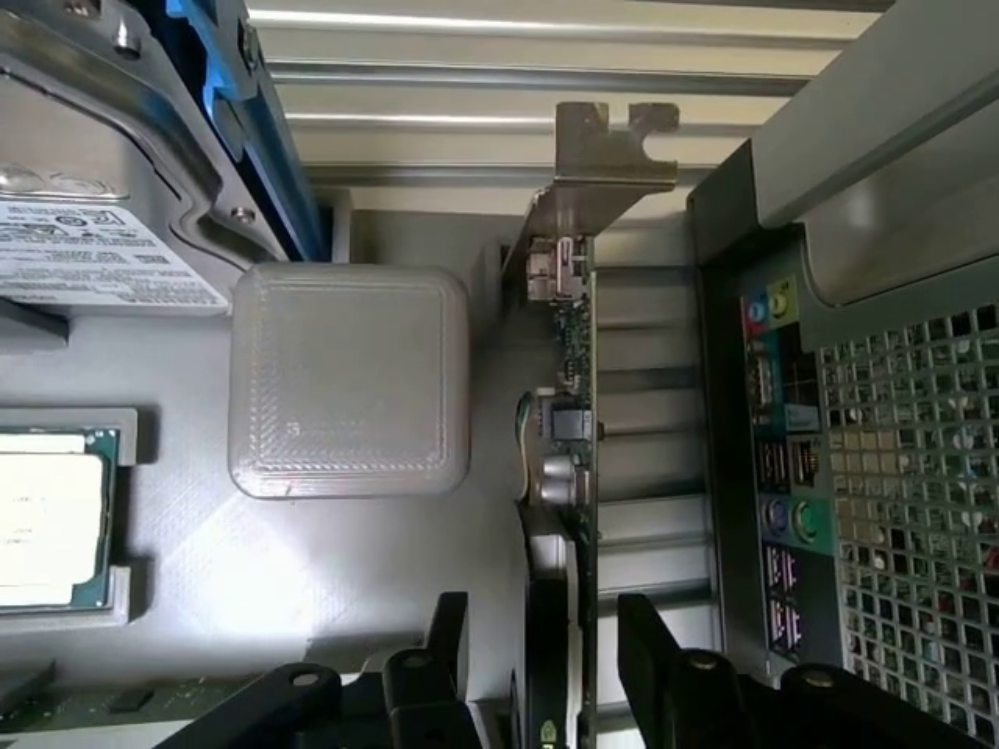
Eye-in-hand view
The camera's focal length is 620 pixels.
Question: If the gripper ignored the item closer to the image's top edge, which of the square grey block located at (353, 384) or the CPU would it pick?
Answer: The CPU.

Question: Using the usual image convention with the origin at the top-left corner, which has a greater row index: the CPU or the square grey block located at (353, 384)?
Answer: The CPU.

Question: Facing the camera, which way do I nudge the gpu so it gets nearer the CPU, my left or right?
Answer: Right.

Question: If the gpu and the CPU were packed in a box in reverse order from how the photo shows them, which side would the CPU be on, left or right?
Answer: Right.

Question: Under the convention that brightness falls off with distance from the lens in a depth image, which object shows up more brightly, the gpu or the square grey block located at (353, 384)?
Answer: The square grey block.

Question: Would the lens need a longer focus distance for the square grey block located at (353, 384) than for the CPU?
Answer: No.

